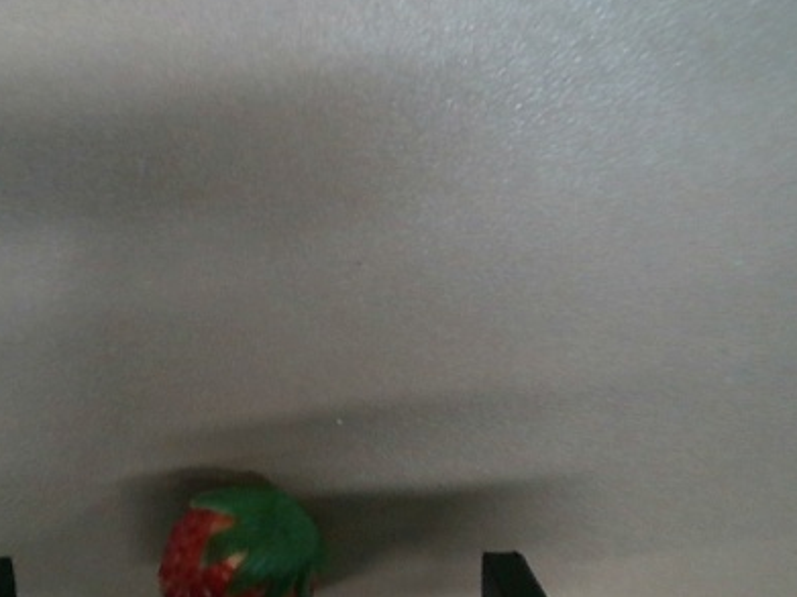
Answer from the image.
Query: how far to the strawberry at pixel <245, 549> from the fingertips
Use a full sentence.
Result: The distance from the fingertips to the strawberry at pixel <245, 549> is 0.4 in.
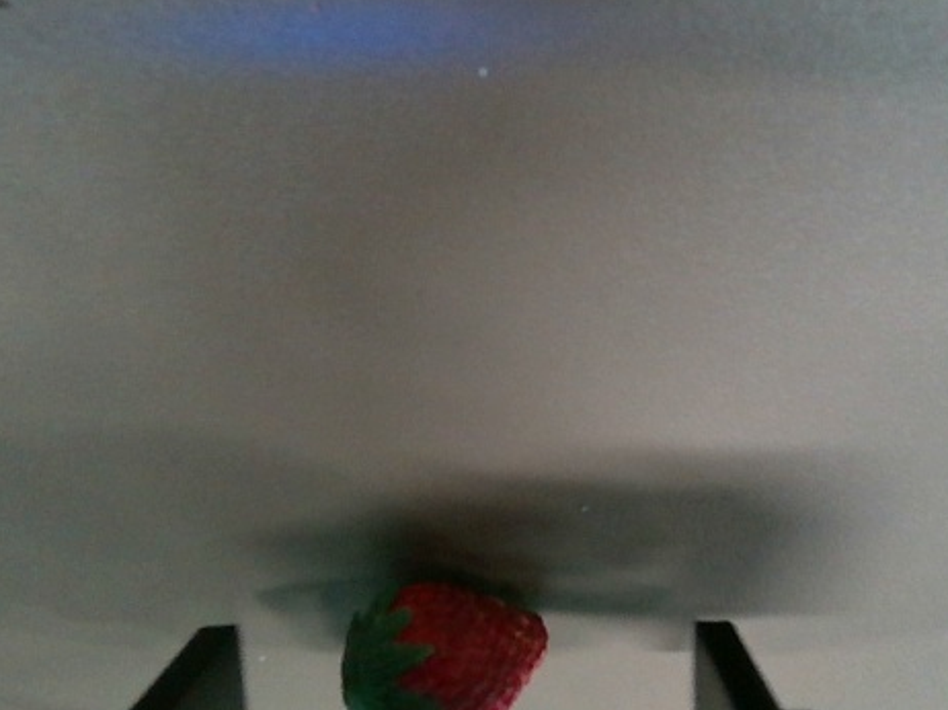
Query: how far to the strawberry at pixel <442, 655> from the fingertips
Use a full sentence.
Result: The distance from the fingertips to the strawberry at pixel <442, 655> is 1.1 in.
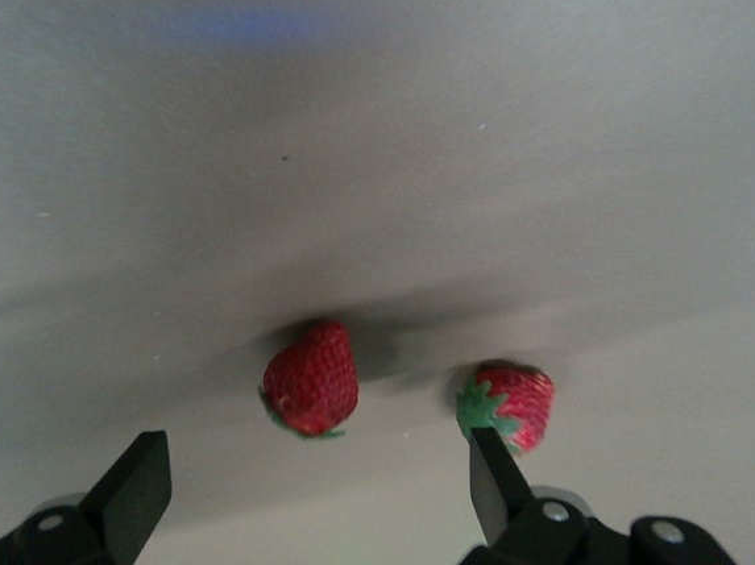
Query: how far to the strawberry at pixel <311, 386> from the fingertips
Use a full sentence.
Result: The distance from the fingertips to the strawberry at pixel <311, 386> is 0.6 in.
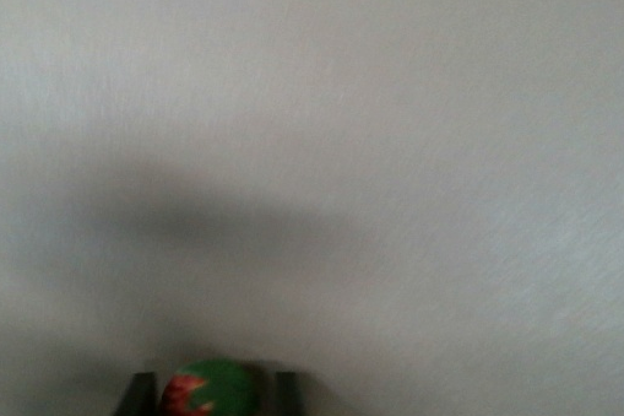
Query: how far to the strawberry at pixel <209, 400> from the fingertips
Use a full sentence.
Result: The distance from the fingertips to the strawberry at pixel <209, 400> is 1.1 in.
